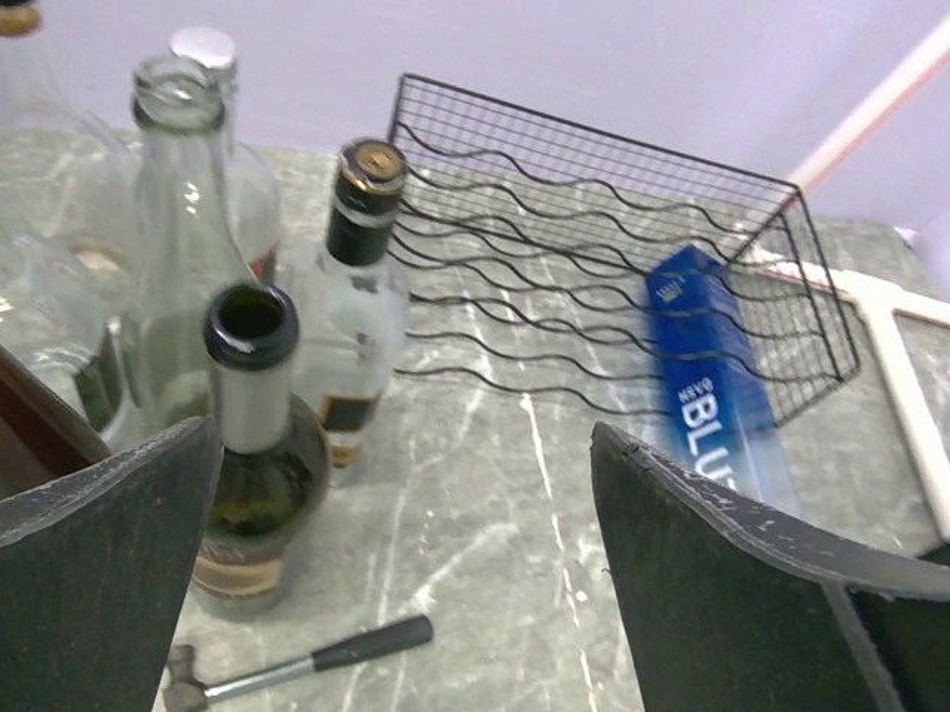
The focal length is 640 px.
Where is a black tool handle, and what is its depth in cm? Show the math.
Location: (403, 634)
Endpoints: (314, 662), (430, 627)
Size in pixels = sqrt((430 - 314)**2 + (662 - 627)**2) = 121 px
True size ~ 7.9 cm
Distance = focal length * true size / size in pixels = 640 * 7.9 / 121 = 41.8 cm
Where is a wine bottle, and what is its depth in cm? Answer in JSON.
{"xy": [272, 438], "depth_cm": 23.4}
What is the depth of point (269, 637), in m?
0.410
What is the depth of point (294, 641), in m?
0.412
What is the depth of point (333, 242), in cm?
28.1
